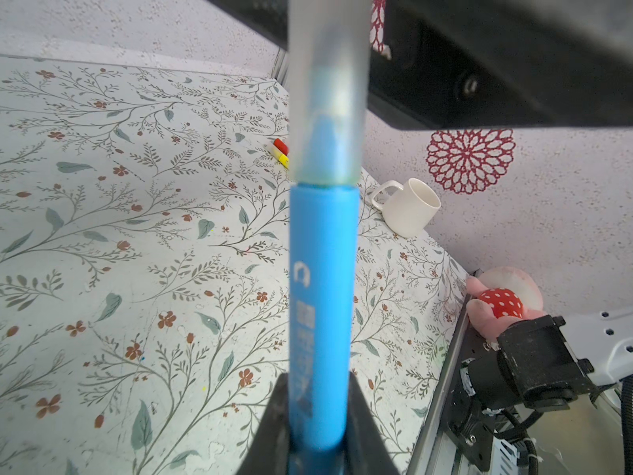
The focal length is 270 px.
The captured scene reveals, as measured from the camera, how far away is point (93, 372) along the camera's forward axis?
0.22m

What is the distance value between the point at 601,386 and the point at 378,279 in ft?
0.90

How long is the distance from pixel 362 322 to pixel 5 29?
0.64m

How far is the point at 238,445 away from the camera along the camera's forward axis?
237mm

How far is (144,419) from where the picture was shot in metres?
0.22

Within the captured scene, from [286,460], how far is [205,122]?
52.6 centimetres

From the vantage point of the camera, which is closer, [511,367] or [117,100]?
[511,367]

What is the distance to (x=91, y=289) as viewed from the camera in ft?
0.84

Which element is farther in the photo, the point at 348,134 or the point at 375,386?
the point at 375,386

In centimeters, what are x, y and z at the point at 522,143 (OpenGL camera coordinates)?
(40.6, 17.4, -51.8)

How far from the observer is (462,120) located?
0.275 feet

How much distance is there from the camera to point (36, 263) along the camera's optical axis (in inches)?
9.69

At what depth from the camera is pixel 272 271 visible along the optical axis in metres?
0.36

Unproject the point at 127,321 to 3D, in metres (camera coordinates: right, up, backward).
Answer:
(-0.178, -0.074, -0.253)

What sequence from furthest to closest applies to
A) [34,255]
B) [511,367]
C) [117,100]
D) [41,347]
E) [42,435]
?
[117,100] → [511,367] → [34,255] → [41,347] → [42,435]

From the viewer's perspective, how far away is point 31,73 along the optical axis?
369 millimetres

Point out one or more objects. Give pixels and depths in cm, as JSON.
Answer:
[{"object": "blue pen", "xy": [322, 288], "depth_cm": 5.6}, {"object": "frosted cap", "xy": [327, 94], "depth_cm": 4.7}]

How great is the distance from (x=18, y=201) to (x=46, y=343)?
14.9 cm
